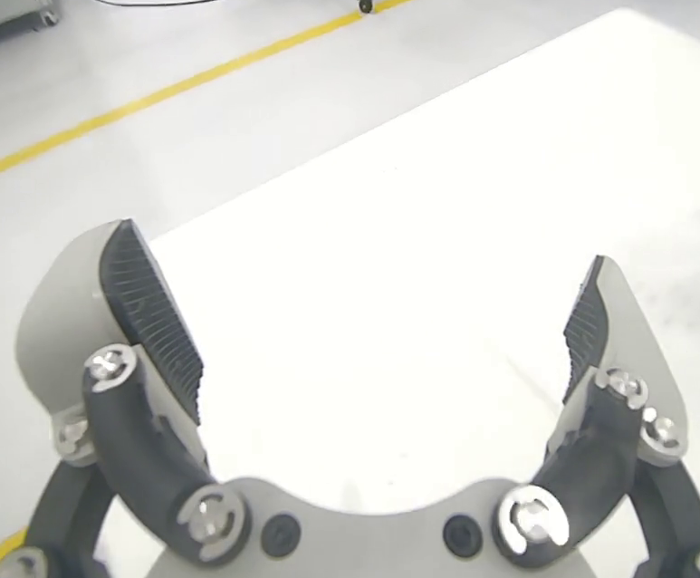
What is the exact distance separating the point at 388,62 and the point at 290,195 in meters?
1.553

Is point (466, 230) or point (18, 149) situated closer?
point (466, 230)

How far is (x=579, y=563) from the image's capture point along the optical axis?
0.064 m

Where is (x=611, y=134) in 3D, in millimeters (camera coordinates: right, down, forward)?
(338, -197, 513)

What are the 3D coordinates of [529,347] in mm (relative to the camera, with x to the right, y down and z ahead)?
(165, 54, 394)

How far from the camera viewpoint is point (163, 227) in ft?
4.686

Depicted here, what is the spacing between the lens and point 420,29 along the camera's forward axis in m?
1.880

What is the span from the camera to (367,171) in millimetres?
518

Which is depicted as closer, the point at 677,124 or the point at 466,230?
the point at 466,230

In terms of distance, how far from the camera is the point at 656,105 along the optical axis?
532 mm

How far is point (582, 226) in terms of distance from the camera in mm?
450

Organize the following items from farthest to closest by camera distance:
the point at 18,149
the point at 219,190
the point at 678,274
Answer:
the point at 18,149
the point at 219,190
the point at 678,274

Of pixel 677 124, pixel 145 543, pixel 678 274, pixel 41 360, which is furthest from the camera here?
pixel 677 124

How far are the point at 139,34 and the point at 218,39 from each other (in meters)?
0.450

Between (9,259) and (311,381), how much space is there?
149.1 cm

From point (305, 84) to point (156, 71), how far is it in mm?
725

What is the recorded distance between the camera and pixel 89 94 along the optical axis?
73.00 inches

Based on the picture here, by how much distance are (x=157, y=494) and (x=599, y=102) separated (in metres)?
0.666

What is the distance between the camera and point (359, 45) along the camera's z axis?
1.853 metres

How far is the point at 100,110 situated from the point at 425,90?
1.365 m

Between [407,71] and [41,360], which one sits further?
[407,71]

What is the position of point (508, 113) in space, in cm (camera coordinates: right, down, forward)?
(21.4, -23.6, 54.9)

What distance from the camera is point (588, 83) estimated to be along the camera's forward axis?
22.26 inches
